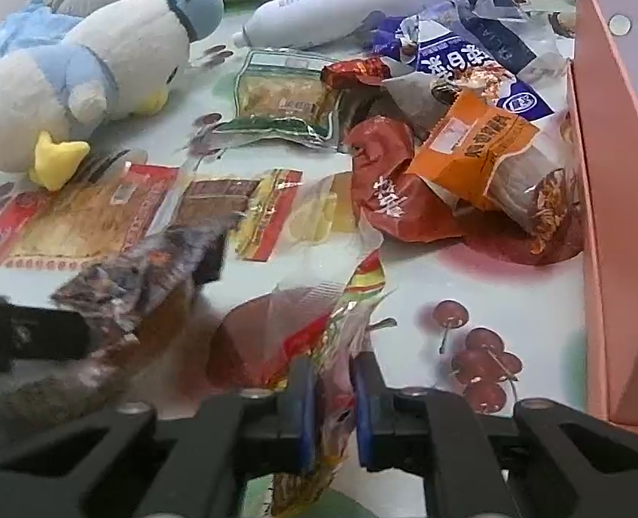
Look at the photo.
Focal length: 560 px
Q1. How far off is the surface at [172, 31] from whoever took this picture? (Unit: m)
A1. 0.460 m

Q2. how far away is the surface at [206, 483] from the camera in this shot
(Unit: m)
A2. 0.068 m

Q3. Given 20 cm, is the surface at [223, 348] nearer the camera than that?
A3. no

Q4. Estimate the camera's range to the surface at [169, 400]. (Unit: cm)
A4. 25.3 cm

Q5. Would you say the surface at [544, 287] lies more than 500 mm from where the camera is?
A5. no

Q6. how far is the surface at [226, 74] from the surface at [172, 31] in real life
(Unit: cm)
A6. 9.1 cm

